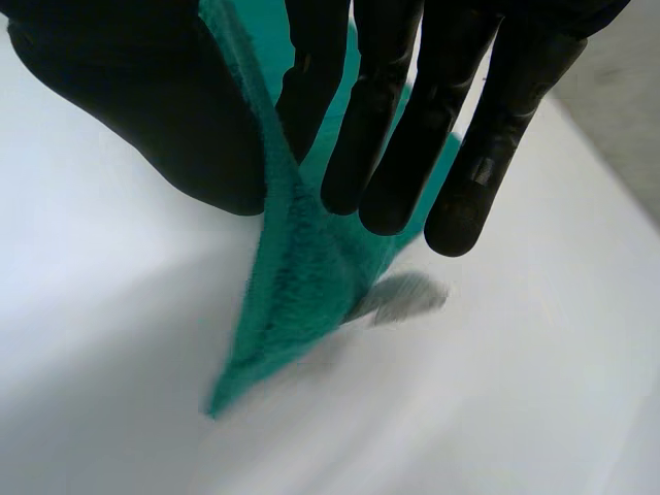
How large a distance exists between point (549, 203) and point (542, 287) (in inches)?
4.82

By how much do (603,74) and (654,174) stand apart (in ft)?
0.527

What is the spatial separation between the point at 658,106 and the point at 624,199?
0.424ft

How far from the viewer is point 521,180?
1.604 feet

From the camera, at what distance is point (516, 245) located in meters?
0.439

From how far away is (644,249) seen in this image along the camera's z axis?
547mm

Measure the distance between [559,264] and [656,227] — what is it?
259 mm

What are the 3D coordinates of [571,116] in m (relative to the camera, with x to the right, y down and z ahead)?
(0.380, -0.198, 0.623)

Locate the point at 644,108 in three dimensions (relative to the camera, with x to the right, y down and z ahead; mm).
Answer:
(442, -189, 561)

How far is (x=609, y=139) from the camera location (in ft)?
1.969

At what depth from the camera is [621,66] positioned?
563 millimetres

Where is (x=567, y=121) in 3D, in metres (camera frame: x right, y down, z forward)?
(0.367, -0.187, 0.613)

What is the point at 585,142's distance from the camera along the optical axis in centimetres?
60.9

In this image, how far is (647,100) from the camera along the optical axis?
1.820ft

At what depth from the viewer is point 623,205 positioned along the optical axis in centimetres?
57.4

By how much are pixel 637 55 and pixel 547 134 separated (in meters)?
0.154

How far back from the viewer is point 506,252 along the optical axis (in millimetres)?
429

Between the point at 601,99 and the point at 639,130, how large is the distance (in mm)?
68
